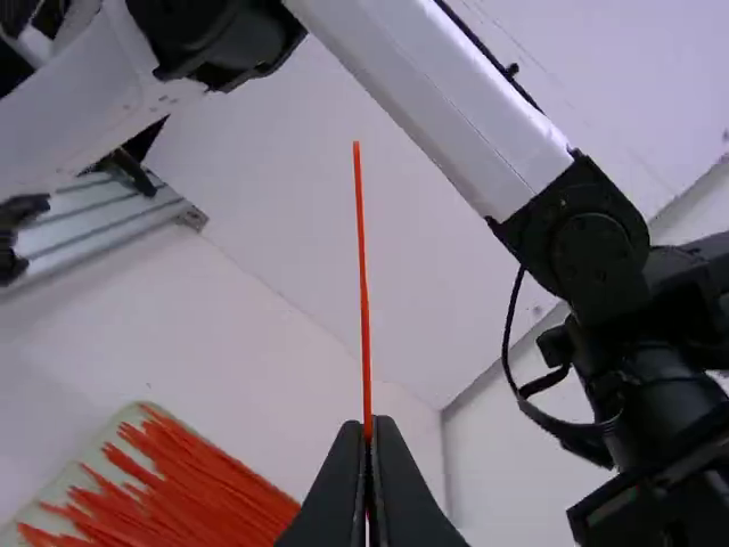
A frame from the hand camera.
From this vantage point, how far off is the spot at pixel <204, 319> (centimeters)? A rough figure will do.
68 centimeters
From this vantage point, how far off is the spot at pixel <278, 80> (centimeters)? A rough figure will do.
74 centimeters
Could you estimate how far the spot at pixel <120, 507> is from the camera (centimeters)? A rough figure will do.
40 centimeters
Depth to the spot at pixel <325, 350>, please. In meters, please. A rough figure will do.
0.84 meters
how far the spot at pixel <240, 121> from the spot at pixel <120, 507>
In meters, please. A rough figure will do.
0.61 meters
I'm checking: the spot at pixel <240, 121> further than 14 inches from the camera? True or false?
true
